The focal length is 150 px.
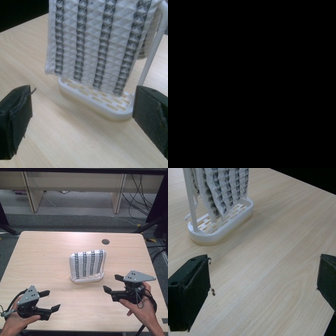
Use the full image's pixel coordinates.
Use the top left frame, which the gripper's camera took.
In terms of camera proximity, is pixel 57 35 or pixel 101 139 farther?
pixel 101 139

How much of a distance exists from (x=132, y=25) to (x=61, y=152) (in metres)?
0.205

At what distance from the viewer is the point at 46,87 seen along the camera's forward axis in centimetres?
33.5

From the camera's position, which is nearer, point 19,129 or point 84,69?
point 19,129

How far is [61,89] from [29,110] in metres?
0.243

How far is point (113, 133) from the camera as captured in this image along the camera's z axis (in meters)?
0.264

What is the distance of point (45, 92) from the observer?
32.5 cm

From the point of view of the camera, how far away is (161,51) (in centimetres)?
43.1

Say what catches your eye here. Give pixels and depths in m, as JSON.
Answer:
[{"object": "cloth", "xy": [99, 38], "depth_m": 0.207}]

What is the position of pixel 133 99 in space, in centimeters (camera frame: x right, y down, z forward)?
(8.7, 2.7, 28.3)

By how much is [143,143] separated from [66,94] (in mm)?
166

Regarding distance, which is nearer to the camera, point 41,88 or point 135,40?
point 135,40

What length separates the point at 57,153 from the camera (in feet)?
0.777

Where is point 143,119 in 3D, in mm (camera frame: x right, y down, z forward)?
(35, 22, 95)

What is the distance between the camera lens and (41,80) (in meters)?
0.351

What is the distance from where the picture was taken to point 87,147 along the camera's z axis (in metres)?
0.246

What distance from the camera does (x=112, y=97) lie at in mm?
302

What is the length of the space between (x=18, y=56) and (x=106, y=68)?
0.952 feet
